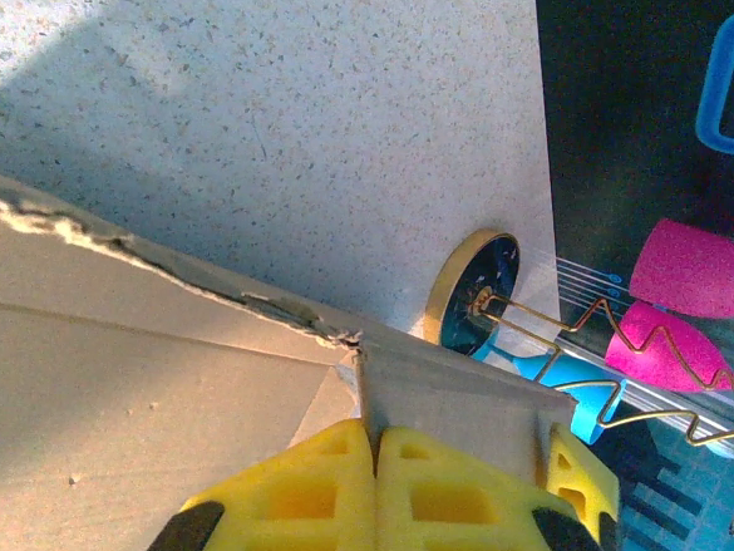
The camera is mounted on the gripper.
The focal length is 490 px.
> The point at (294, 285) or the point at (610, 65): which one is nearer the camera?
point at (294, 285)
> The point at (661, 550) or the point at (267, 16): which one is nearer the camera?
point at (267, 16)
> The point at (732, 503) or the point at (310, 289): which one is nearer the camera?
point at (310, 289)
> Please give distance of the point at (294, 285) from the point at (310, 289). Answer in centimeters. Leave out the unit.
1.8
